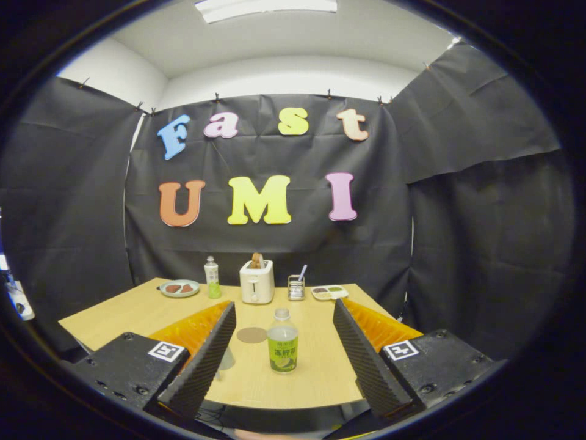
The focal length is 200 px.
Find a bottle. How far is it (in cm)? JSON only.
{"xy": [282, 348], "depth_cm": 29.5}
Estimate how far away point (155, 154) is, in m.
1.042
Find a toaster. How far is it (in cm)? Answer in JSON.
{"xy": [257, 281], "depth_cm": 70.8}
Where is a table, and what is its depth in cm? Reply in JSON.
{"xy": [134, 311], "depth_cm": 48.2}
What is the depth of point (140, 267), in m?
0.980
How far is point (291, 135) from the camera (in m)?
1.068
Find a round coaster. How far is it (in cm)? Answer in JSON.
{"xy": [251, 335], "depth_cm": 48.2}
